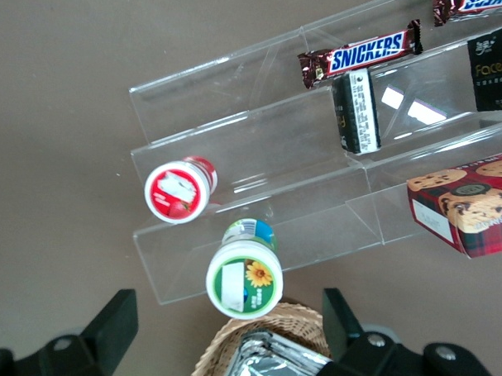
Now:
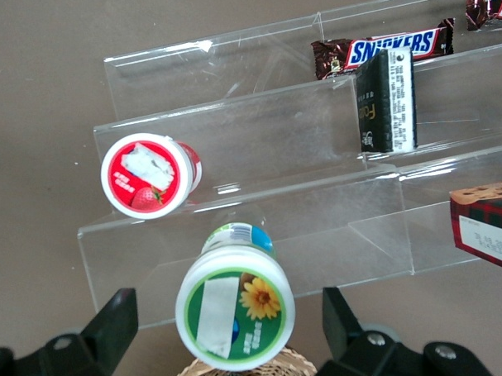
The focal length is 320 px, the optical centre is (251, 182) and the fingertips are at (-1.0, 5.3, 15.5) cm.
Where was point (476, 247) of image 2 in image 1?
[423, 222]
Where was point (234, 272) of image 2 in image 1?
[240, 259]
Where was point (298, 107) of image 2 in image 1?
[289, 117]
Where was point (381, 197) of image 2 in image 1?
[353, 188]
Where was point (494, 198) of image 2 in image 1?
[431, 187]
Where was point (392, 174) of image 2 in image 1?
[360, 171]
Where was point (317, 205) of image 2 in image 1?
[304, 200]
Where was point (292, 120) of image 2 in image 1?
[285, 128]
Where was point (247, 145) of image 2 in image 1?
[251, 152]
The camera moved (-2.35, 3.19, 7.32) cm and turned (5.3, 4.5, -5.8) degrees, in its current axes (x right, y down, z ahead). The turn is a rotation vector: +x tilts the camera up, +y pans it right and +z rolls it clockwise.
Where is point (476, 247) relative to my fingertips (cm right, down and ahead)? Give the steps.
Same point in image 1: (423, 222)
Lens distortion: small
Without the rotation = (423, 222) rotated by (-5.3, -4.5, 5.8) degrees = (388, 266)
Parallax in x = 388 - 476 = -88 px
Pixels from centre = 388 - 251 = 137 px
Depth = (focal length * move right - pixels from centre * move ahead) / parallax = (320 * (-2.35) - 137 * 7.32) / (-88) = (-752 - 1002.84) / (-88) = -1754.84 / (-88) = 19.9 cm
Right of the camera ≈ 14.2 cm
Down from the camera ≈ 4.1 cm
From the fingertips = (right, down, depth) - fingertips = (14.2, 4.1, 19.9) - (-1.0, 5.3, 15.5) = (15.2, -1.2, 4.4) cm
Is that point where the fingertips would close? no
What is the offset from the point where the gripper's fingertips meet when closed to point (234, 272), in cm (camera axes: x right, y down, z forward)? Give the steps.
Same point in image 1: (240, 259)
Lens distortion: small
Without the rotation = (240, 259) rotated by (-5.3, -4.5, 5.8) degrees = (205, 289)
Parallax in x = 205 - 234 = -29 px
Pixels from centre = 205 - 251 = -46 px
Depth = (focal length * move right - pixels from centre * move ahead) / parallax = (320 * (-2.35) - (-46) * 7.32) / (-29) = (-752 - (-336.72)) / (-29) = -415.28 / (-29) = 14.3 cm
Right of the camera = (x - centre x) * depth / focal length = (234 - 251) * 14.3 / 320 = -0.8 cm
Down from the camera = (y - centre y) * depth / focal length = (272 - 182) * 14.3 / 320 = 4.0 cm
From the fingertips = (right, down, depth) - fingertips = (-0.8, 4.0, 14.3) - (-1.0, 5.3, 15.5) = (0.2, -1.3, -1.2) cm
Is that point where the fingertips would close? maybe
